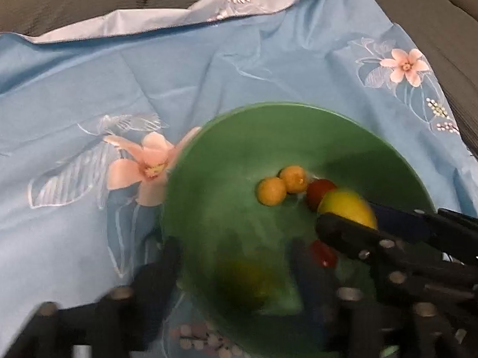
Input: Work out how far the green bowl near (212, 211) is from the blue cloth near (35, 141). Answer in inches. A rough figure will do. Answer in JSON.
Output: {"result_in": 9}
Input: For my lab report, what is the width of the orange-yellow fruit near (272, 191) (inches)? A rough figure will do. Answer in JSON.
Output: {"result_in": 1}
